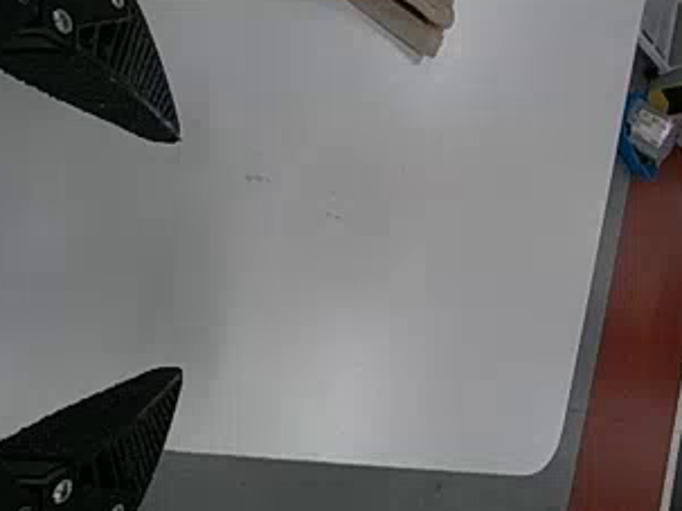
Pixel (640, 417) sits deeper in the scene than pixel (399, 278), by 1.81 m.
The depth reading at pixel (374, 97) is 0.29 m.
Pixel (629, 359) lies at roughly 2.05 m from the camera.
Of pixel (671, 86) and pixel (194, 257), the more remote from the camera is pixel (671, 86).
